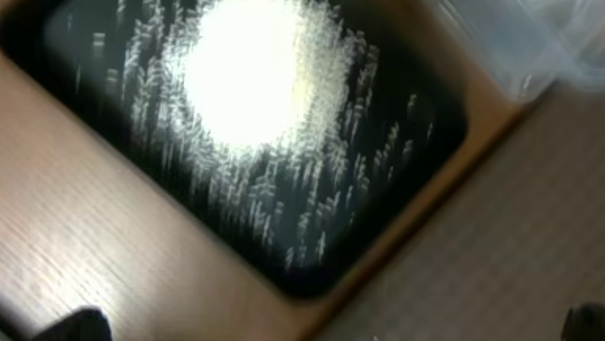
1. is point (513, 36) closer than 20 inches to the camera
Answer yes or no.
yes
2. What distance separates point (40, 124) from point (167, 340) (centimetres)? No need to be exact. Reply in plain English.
The segment joining point (40, 124) and point (167, 340) has a length of 17 centimetres.
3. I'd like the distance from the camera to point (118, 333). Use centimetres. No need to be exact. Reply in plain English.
From the viewpoint of this photo, point (118, 333) is 38 centimetres away.
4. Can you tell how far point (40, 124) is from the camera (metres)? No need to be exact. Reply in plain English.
In camera coordinates, point (40, 124) has a depth of 0.35 metres.
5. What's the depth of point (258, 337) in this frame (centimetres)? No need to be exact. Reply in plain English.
The distance from the camera to point (258, 337) is 39 centimetres.
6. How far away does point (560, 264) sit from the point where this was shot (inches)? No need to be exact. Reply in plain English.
In this image, the depth of point (560, 264) is roughly 17 inches.
